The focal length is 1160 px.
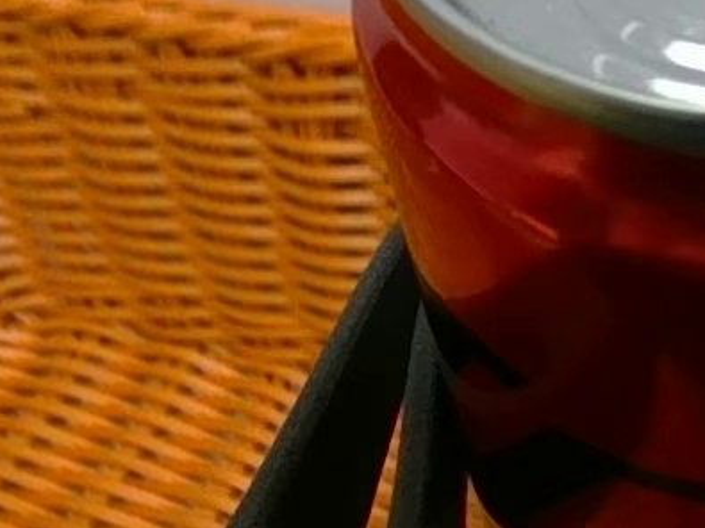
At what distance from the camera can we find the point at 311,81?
0.239 m

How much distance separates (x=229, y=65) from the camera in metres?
0.246

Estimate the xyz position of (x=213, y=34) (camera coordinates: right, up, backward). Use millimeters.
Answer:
(-26, 45, -244)

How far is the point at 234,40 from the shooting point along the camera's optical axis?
0.242 meters

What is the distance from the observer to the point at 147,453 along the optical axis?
278 mm

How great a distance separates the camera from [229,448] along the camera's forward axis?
0.900 feet

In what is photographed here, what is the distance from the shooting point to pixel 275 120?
0.815 ft

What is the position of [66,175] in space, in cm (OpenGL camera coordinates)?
(-6.0, 2.0, -28.1)

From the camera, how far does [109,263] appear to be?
292 millimetres

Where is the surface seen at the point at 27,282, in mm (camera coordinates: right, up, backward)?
(-74, -5, -304)

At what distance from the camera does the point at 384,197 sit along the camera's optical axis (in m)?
0.248

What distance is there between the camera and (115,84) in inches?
10.27
